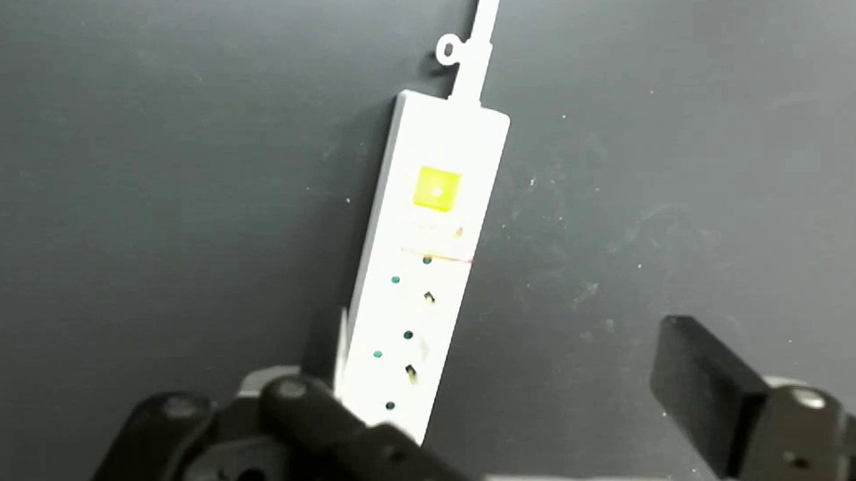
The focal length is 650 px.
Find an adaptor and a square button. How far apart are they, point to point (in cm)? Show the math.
Adaptor: pixel (425, 319), depth ≈ 33.7 cm
Square button: pixel (438, 190), depth ≈ 31.0 cm
Gap across the image ≈ 6.4 cm
Depth gap = 33.7 - 31.0 = 2.7 cm
Total distance = √(gap across the image² + depth gap²) = √(6.4² + 2.7²) = 6.9 cm
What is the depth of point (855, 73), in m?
0.36
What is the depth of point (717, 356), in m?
0.14
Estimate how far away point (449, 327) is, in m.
0.34
